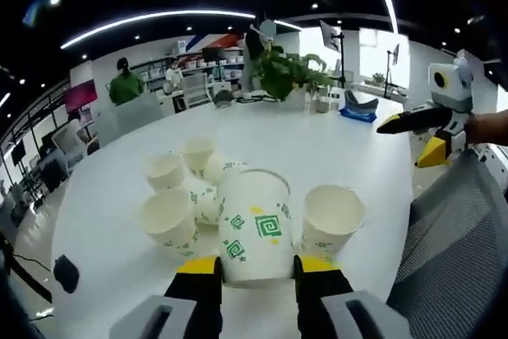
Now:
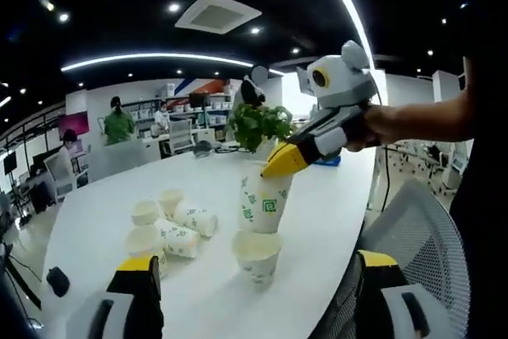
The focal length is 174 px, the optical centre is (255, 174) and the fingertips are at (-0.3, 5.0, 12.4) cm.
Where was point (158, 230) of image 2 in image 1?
[187, 194]
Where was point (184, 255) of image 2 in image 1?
[224, 224]
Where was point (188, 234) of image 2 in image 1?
[230, 195]
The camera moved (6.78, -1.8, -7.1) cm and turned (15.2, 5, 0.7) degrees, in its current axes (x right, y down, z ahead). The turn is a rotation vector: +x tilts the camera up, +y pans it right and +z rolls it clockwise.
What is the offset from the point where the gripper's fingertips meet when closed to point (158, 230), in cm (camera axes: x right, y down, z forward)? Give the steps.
In image 1: (187, 194)
Lens distortion: too large to triangulate
Depth by eye ~ 25.5 cm
Right of the camera ~ -16.8 cm
Down from the camera ~ 9.6 cm
Offset = (right, down, depth) - fingertips = (-16.8, 9.6, 25.5) - (-0.3, 5.0, 12.4) = (-16.5, 4.6, 13.1) cm
Is that point where the fingertips would close? no
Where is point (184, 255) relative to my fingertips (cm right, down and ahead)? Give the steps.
In image 1: (224, 224)
Lens distortion: too large to triangulate
Depth by eye ~ 27.8 cm
Right of the camera ~ -13.2 cm
Down from the camera ~ 14.9 cm
Offset = (right, down, depth) - fingertips = (-13.2, 14.9, 27.8) - (-0.3, 5.0, 12.4) = (-12.9, 9.9, 15.4) cm
Is that point where the fingertips would close? no
